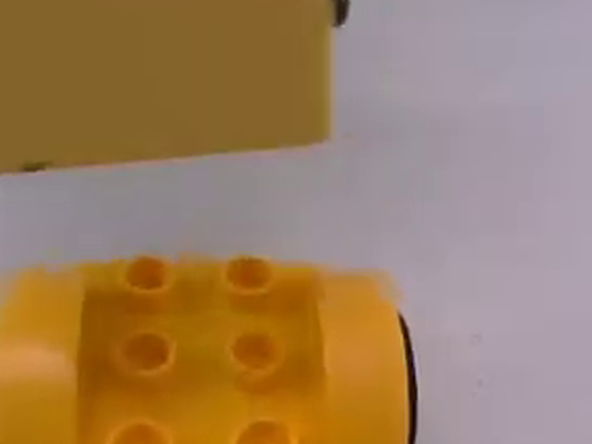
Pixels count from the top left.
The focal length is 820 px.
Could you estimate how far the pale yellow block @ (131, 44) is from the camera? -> Approximately 6.8cm
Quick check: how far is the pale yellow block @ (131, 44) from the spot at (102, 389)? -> Approximately 5.7cm
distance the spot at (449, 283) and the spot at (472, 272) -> Approximately 0.6cm
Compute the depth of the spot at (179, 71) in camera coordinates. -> Approximately 7.0cm
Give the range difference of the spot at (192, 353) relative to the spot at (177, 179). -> Approximately -7.6cm
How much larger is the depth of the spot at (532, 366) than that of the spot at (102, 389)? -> Approximately 4.5cm
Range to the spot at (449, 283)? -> Approximately 17.0cm
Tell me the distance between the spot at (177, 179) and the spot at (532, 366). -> Approximately 8.9cm
